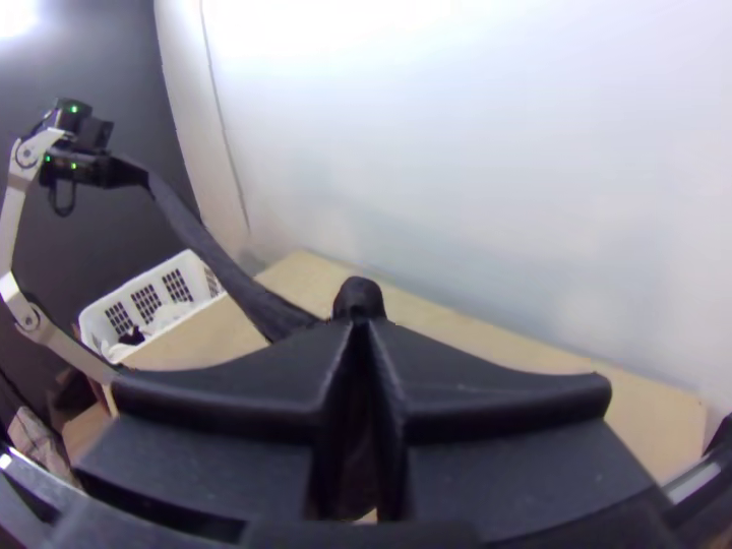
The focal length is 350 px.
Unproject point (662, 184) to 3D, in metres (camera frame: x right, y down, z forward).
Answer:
(0.489, -0.128, 0.405)

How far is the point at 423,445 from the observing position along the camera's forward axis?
4.1cm

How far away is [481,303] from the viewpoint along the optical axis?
2.631 ft

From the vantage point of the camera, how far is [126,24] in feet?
3.38

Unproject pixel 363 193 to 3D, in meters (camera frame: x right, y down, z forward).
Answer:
(-0.006, -0.204, 0.867)

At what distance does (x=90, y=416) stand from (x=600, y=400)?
6.528 ft

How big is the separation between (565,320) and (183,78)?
5.365 feet

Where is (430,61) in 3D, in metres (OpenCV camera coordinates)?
(0.125, -0.400, 0.565)

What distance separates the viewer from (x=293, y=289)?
0.96 meters

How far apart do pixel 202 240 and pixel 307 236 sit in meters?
0.88

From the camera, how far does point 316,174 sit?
3.106 feet

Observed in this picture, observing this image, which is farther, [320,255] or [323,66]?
[320,255]

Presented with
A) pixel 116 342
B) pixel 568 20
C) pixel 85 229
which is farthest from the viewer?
pixel 85 229

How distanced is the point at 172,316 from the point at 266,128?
29.93 inches

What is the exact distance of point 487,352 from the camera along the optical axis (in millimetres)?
679

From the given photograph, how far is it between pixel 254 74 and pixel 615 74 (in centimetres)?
95.2

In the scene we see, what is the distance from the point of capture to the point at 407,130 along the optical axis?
68.5 centimetres

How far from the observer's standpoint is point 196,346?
31.53 inches

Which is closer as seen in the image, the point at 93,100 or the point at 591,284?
the point at 591,284

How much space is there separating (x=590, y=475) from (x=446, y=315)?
2.557 feet

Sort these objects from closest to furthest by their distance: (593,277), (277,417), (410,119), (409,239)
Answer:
(277,417) → (593,277) → (410,119) → (409,239)

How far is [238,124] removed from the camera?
107.7 cm
